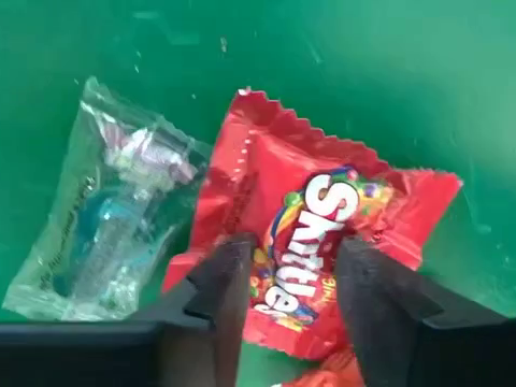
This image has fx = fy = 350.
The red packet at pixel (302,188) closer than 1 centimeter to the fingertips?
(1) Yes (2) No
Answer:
(2) No
